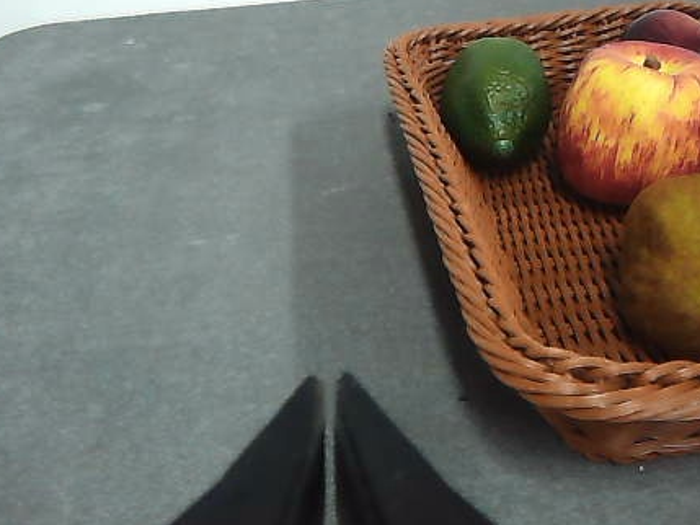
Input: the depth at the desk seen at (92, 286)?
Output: 34.7 cm
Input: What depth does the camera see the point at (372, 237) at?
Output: 36.6 cm
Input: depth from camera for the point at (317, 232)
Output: 37.3 cm
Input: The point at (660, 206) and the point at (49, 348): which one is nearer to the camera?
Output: The point at (660, 206)
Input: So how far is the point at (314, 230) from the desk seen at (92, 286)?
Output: 11.0 cm
